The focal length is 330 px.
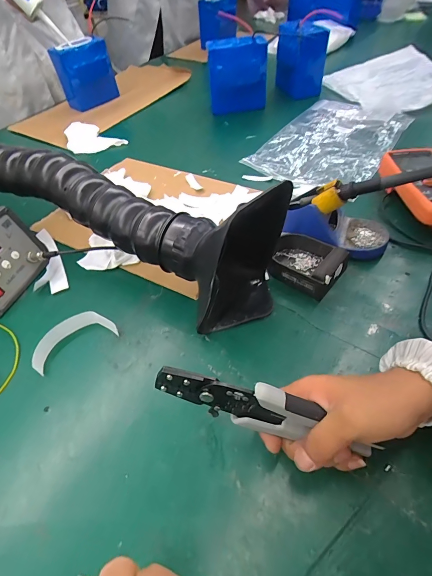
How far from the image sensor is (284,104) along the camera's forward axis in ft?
2.884

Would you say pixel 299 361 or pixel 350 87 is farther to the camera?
pixel 350 87

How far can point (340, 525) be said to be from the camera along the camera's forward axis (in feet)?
0.888

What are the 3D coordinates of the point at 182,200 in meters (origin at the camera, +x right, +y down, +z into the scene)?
(-0.058, -0.154, 0.573)

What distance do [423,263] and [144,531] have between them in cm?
45.8

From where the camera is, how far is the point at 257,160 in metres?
0.649

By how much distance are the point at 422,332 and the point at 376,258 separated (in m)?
0.126

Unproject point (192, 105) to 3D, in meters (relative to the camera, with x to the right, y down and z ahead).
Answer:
(-0.063, -0.498, 0.890)

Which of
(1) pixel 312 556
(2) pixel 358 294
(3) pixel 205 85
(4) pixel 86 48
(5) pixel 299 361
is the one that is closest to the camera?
(1) pixel 312 556

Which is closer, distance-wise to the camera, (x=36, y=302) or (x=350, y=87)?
(x=36, y=302)

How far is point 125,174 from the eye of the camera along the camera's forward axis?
2.111ft

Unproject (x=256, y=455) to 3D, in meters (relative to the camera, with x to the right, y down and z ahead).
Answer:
(0.038, 0.160, 0.312)

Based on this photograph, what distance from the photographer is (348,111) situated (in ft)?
2.416

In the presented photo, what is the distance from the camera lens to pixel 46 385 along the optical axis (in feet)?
1.241

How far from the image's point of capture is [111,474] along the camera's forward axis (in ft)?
1.023

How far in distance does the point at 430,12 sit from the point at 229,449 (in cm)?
210.5

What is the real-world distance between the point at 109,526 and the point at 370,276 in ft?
1.351

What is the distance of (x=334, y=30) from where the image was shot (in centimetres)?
110.2

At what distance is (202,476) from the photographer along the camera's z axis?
30.1 cm

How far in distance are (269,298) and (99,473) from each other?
0.898 ft

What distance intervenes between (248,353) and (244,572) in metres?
0.194

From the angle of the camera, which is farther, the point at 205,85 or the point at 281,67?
the point at 205,85

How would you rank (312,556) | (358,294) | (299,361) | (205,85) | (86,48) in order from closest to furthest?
(312,556) < (299,361) < (358,294) < (86,48) < (205,85)
